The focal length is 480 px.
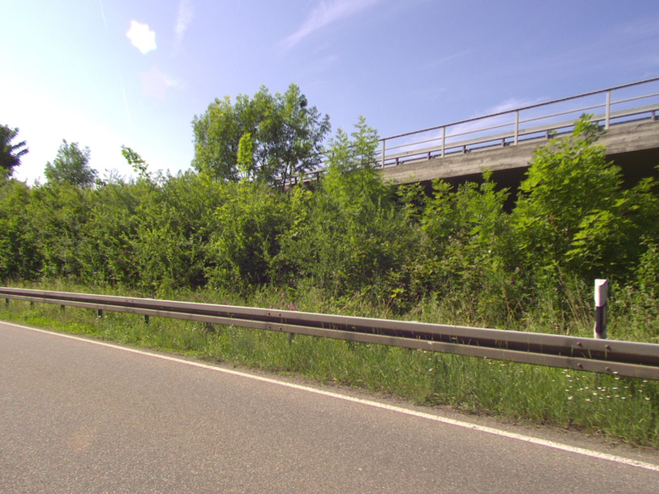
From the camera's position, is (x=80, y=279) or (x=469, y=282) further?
(x=80, y=279)

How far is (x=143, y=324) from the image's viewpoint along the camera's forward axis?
31.0 feet

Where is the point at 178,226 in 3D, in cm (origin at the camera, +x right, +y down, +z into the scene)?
(-428, -56, 1337)

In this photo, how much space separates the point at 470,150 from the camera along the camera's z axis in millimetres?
16982

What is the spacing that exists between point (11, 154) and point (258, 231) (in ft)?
121

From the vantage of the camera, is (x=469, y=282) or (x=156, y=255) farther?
(x=156, y=255)

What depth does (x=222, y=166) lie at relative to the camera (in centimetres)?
1811

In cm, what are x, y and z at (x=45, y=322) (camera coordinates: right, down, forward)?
(-683, 178, 1112)

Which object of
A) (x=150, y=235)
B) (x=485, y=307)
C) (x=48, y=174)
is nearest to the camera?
(x=485, y=307)

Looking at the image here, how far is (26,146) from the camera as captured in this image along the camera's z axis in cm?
3959

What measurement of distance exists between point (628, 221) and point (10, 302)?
638 inches

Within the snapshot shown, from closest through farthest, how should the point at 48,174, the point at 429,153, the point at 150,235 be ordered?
the point at 150,235
the point at 429,153
the point at 48,174

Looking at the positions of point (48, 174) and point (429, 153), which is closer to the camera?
point (429, 153)

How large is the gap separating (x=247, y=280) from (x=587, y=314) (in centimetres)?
704

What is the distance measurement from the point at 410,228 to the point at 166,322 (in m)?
5.65

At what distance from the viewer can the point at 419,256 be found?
10.3m

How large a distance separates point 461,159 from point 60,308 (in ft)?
40.6

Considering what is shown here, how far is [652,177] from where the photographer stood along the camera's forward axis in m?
9.01

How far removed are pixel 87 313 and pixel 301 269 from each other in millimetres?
5278

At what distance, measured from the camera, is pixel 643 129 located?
12.5m

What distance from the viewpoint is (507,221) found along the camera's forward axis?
1058 centimetres

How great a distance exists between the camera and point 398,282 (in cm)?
948

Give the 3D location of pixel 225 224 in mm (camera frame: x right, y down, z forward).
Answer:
(-2606, -553, 11874)
